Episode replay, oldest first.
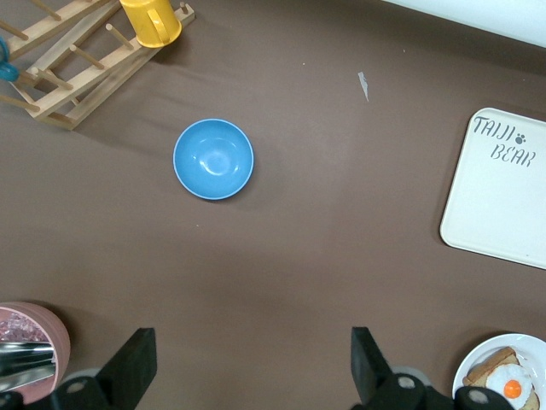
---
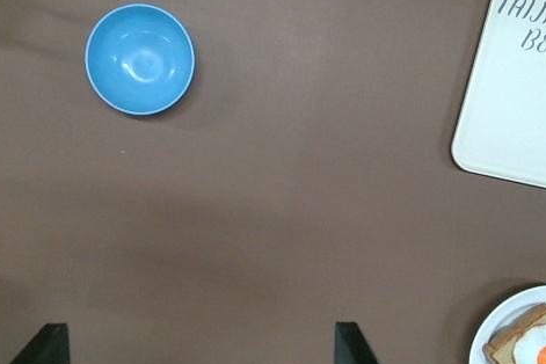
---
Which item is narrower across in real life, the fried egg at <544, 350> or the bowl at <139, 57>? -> fried egg
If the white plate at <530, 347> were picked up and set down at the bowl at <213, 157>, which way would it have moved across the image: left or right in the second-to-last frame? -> left
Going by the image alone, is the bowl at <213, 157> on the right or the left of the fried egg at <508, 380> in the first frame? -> left
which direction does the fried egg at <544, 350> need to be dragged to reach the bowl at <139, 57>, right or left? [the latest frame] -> left
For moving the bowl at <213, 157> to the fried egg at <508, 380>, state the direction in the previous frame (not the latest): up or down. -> down
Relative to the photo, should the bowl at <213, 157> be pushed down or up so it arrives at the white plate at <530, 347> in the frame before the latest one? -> down
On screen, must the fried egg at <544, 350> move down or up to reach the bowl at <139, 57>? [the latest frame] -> up
